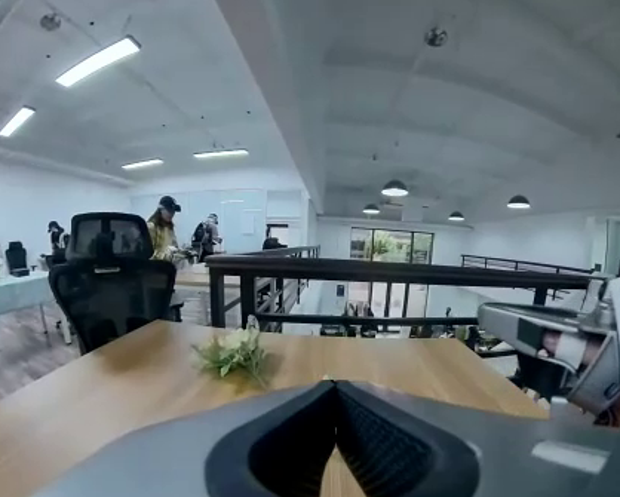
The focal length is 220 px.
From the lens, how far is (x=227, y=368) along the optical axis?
479 millimetres

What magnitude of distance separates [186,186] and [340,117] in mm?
4189

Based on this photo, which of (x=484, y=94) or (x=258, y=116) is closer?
(x=484, y=94)

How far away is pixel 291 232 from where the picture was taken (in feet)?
18.078

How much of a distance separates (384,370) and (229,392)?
399 millimetres

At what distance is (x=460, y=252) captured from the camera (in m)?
5.765

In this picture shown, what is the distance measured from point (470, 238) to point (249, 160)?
662.1cm

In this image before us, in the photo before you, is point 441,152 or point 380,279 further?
point 441,152

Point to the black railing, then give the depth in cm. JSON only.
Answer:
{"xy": [387, 270], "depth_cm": 82.4}

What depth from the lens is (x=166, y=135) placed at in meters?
4.783

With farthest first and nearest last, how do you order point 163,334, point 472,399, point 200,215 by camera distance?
point 200,215
point 163,334
point 472,399

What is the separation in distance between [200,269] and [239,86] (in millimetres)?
3227

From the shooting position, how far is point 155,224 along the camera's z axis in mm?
2023

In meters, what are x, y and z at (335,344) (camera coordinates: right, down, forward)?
(0.081, 0.318, 0.689)

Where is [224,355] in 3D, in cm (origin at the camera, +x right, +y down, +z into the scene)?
(-22.0, 26.2, 51.1)

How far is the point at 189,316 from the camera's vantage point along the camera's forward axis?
2.803 m

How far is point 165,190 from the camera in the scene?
566.3cm

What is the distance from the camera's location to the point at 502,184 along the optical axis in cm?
485.4
